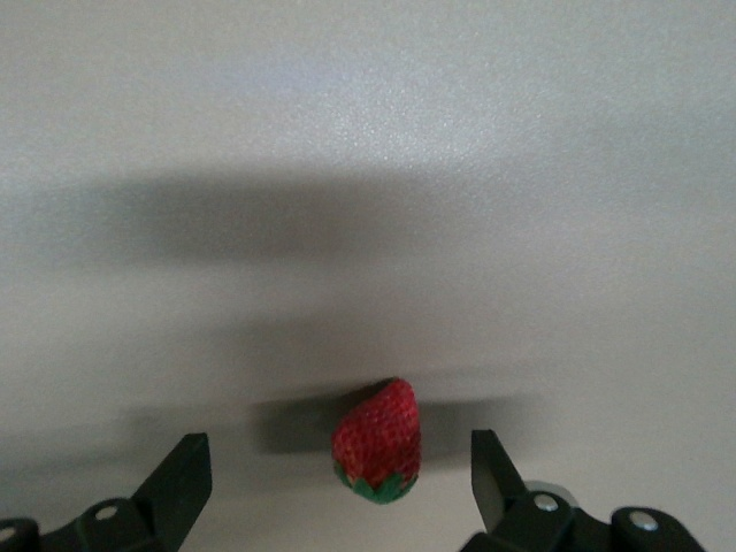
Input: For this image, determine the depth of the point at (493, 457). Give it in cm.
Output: Around 12.9 cm.
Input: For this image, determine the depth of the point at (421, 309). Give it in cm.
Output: Around 15.3 cm.
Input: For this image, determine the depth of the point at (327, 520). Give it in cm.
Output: Around 17.2 cm.
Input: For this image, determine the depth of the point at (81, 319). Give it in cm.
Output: Around 14.9 cm.
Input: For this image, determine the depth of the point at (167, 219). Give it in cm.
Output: Around 14.3 cm.
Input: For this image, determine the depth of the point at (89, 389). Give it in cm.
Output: Around 15.5 cm.
